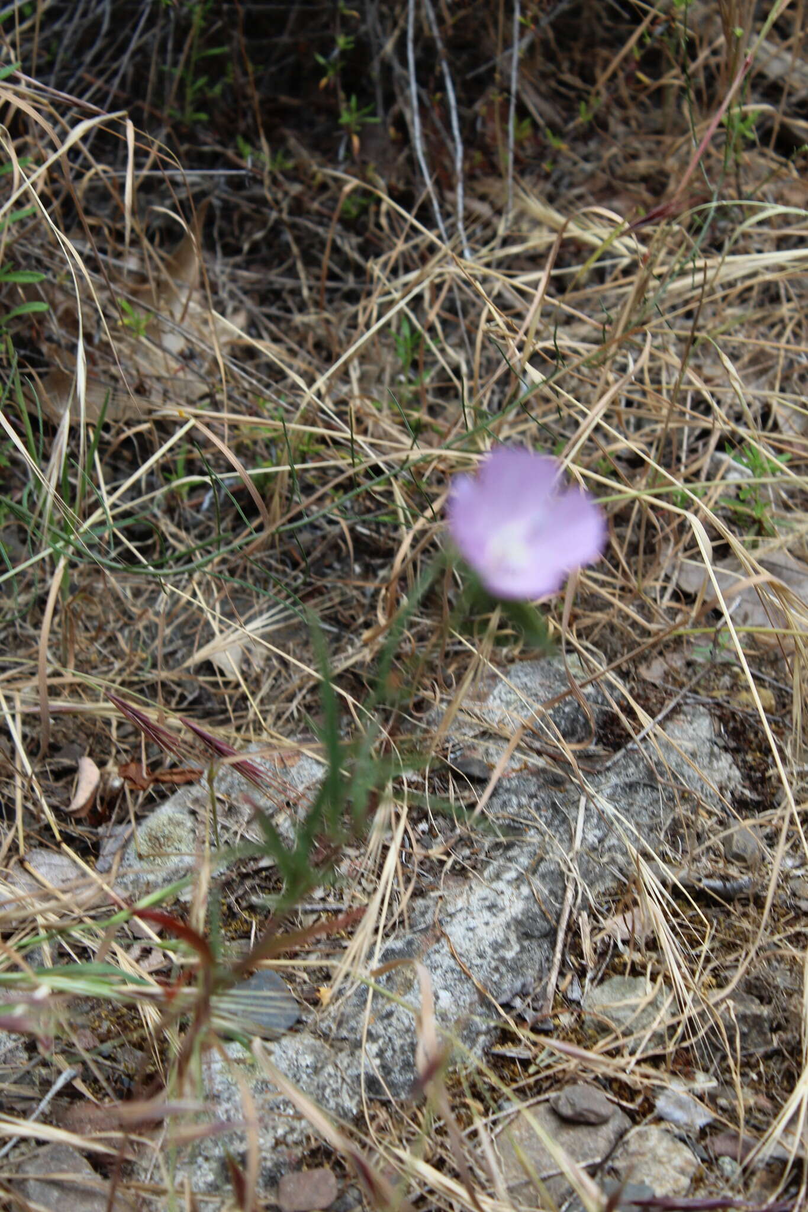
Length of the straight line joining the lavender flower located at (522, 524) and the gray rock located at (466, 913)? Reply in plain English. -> Somewhere around 98 mm.
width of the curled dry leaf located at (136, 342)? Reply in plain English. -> 45 mm, roughly.
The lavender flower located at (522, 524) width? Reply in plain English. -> I'd estimate 31 mm.
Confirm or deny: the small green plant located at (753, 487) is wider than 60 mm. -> No
